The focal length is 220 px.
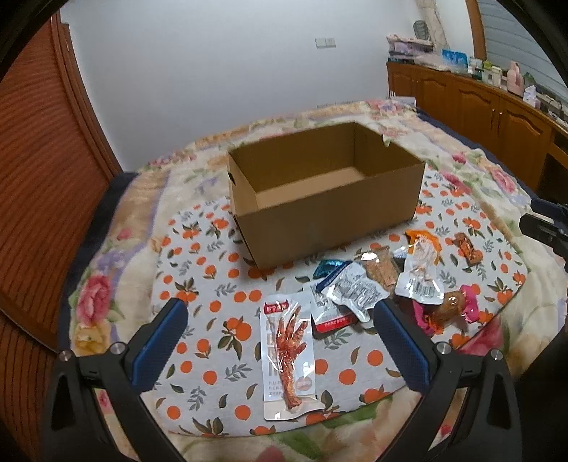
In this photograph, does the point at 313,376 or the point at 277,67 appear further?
the point at 277,67

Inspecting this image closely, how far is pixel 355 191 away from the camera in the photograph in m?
0.296

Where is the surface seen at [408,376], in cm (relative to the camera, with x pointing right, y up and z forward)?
(5.1, -5.9, 6.5)

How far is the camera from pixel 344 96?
1.675 m

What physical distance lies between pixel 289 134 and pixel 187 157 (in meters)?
0.596

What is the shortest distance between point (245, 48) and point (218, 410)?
6.368ft

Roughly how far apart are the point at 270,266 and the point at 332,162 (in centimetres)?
31.6

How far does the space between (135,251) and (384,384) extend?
1.753 ft

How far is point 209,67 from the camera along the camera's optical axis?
128.6 cm

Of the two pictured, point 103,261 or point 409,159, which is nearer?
point 409,159

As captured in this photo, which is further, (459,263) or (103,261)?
(103,261)

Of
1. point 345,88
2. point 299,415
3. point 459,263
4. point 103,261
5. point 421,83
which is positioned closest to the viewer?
point 299,415

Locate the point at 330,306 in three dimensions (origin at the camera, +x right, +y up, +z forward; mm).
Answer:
(60, -98, 275)

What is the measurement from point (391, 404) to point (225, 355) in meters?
0.235

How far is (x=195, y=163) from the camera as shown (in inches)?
31.95

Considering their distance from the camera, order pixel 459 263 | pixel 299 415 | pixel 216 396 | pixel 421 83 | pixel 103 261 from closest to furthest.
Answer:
1. pixel 299 415
2. pixel 216 396
3. pixel 459 263
4. pixel 103 261
5. pixel 421 83

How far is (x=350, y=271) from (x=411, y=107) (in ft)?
3.827

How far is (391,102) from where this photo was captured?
0.973 m

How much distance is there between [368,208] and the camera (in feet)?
1.075

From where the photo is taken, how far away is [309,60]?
4.623 feet

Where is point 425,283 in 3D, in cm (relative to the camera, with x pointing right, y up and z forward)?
(19.1, -6.9, 24.9)

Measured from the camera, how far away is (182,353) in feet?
0.884

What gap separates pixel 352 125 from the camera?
1.549 feet
